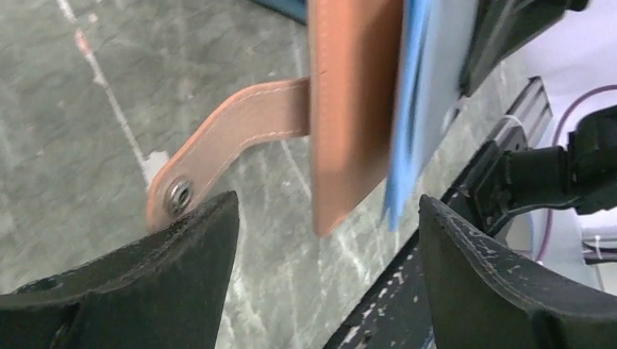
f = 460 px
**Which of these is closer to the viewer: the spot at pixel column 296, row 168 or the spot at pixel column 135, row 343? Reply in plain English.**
Of the spot at pixel column 296, row 168 and the spot at pixel column 135, row 343, the shallower in depth is the spot at pixel column 135, row 343.

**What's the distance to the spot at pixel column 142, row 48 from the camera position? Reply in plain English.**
The z-distance from the camera to the spot at pixel column 142, row 48 is 202 millimeters.

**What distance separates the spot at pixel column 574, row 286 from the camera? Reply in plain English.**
The range from the camera to the spot at pixel column 574, row 286 is 75 millimeters.

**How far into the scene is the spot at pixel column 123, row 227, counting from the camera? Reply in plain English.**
The estimated depth of the spot at pixel column 123, row 227 from the camera is 187 millimeters.

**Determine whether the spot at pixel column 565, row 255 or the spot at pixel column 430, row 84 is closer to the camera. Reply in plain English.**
From the camera's viewpoint, the closer of the spot at pixel column 565, row 255 and the spot at pixel column 430, row 84 is the spot at pixel column 430, row 84.

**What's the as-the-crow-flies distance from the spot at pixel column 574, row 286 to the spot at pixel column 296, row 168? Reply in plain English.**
Measured point to point, the spot at pixel column 574, row 286 and the spot at pixel column 296, row 168 are 195 millimeters apart.

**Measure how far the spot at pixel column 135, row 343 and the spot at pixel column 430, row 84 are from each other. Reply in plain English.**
The direct distance between the spot at pixel column 135, row 343 and the spot at pixel column 430, row 84 works out to 114 millimeters.

